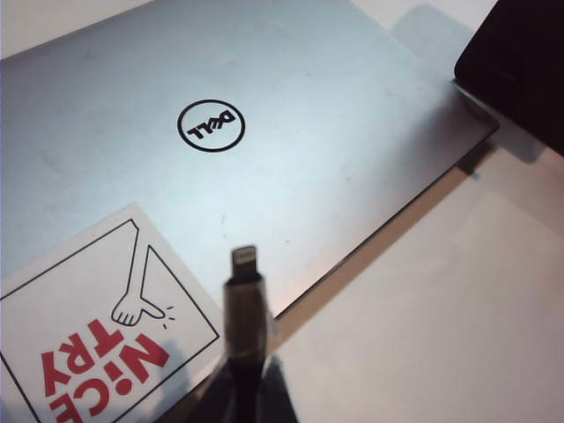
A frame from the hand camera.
camera-to-point at column 341, row 370 distance (meters) = 0.205
camera-to-point at column 133, row 343 distance (meters) = 0.181
camera-to-point at column 55, row 226 distance (meters) = 0.202
camera-to-point at column 319, row 233 distance (meters) = 0.220
camera-to-point at column 29, row 207 distance (meters) = 0.204
camera-to-point at column 290, row 226 distance (meters) = 0.219
